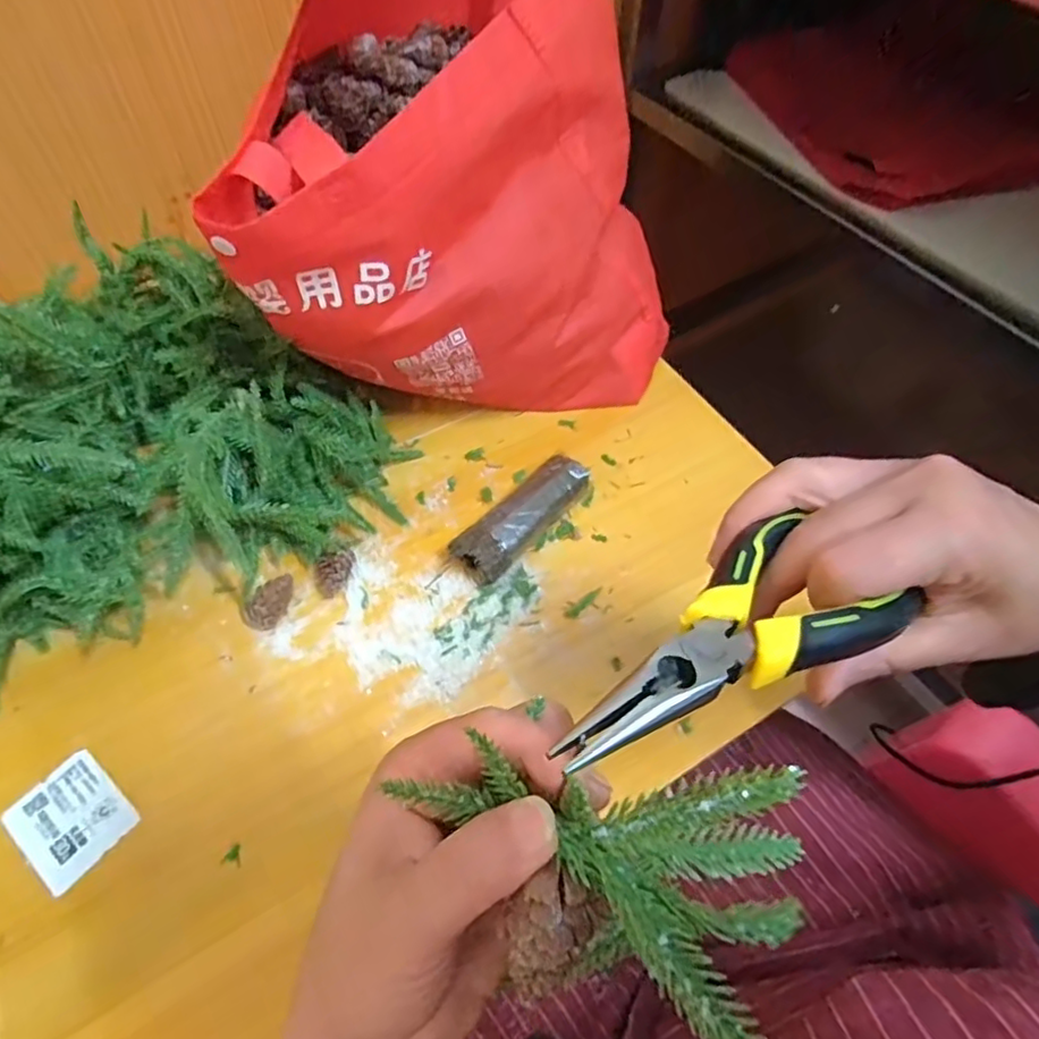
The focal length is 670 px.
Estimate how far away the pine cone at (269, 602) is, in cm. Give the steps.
Endpoints: (290, 574), (252, 628)
Physical size ≈ 4.1 cm
Size in pixels = sqrt((290 - 252)^2 + (628 - 574)^2) = 66 px
Distance from the camera = focal length * physical size / size in pixels = 670 * 4.1 / 66 = 41.6 cm
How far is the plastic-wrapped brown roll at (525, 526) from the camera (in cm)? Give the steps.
Endpoints: (465, 570), (576, 460)
Physical size ≈ 10.5 cm
Size in pixels = sqrt((576 - 465)^2 + (570 - 460)^2) = 156 px
Distance from the camera = focal length * physical size / size in pixels = 670 * 10.5 / 156 = 45.1 cm
